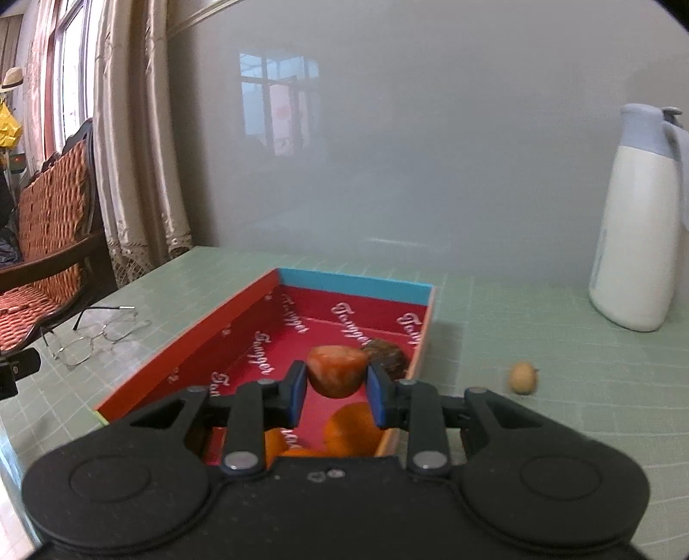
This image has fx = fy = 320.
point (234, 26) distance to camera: 17.7 in
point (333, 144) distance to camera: 19.3 in
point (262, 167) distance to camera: 22.2 in
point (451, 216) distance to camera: 17.9 in
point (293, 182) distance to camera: 21.6 in
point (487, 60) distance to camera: 12.9 in
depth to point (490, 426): 2.6 in
